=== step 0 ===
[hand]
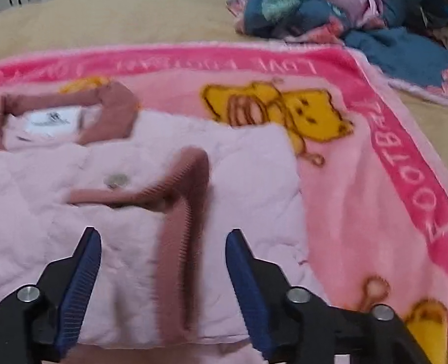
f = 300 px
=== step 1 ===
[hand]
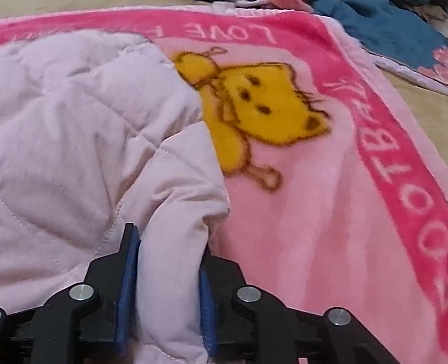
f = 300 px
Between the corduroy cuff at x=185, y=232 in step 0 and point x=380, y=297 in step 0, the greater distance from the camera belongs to point x=380, y=297 in step 0.
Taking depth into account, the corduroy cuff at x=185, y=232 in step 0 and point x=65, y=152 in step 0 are 13.2 cm apart.
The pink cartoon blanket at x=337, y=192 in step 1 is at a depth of 21.0 cm.
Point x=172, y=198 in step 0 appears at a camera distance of 18.8 cm.
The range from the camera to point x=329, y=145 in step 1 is 23.5 cm.
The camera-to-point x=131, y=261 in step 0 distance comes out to 16.0 cm.
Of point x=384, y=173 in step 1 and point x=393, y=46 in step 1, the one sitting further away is point x=393, y=46 in step 1.
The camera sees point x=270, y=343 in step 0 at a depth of 6.8 cm.
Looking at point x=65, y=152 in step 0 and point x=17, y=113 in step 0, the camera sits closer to point x=65, y=152 in step 0.
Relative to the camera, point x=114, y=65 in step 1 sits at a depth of 14.8 cm.
